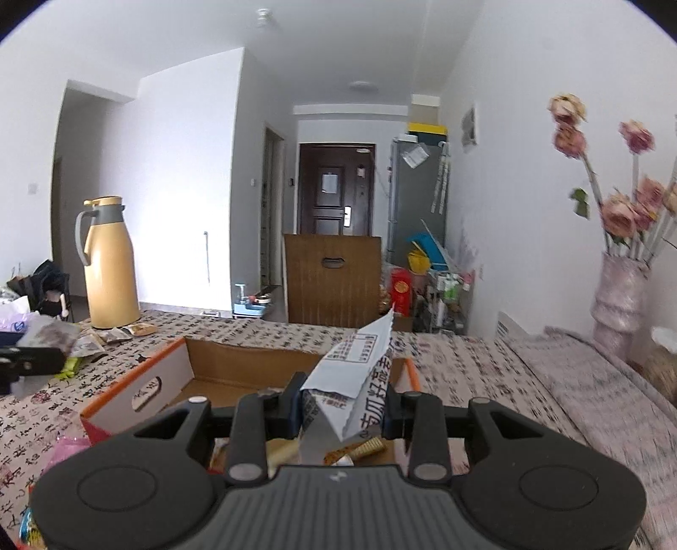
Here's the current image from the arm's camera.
the box at pixel (140,385) distance to camera = 0.320 metres
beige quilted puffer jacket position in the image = not visible
range to pixel (267,210) = 3.757 metres
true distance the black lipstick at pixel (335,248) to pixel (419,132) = not in view
